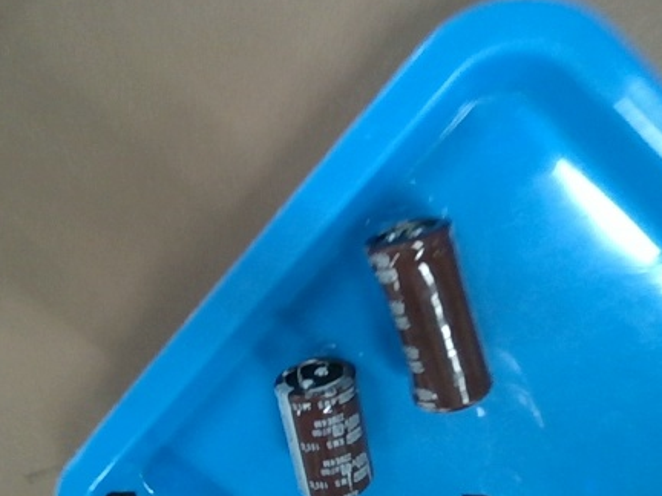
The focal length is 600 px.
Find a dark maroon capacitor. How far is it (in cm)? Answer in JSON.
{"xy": [411, 257], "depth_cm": 17.9}
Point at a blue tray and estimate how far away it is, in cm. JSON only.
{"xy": [642, 285], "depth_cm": 20.7}
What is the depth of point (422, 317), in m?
0.19
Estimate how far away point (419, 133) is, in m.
0.17
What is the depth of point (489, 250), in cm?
20.7
